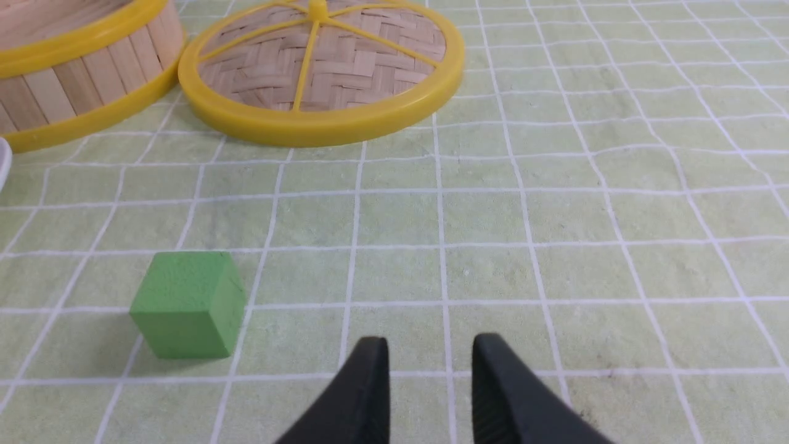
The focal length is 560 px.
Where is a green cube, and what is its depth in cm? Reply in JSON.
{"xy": [185, 303], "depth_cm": 23.8}
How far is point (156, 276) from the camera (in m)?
0.250
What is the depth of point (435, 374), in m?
0.250
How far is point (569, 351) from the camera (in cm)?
25.7
